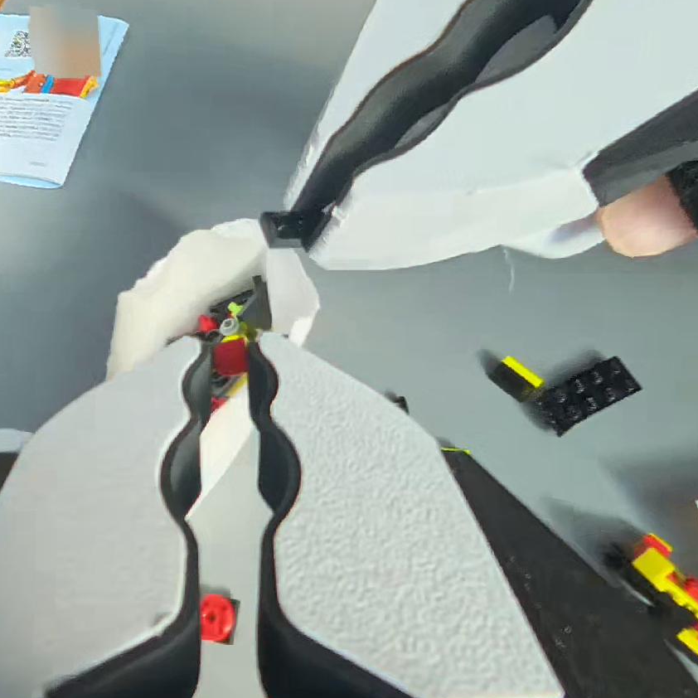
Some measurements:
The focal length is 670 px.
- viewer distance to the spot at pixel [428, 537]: 8 centimetres
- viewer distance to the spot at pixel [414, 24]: 14 centimetres
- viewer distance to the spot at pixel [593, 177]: 12 centimetres
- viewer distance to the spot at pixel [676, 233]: 14 centimetres
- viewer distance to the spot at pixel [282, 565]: 8 centimetres
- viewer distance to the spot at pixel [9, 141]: 31 centimetres
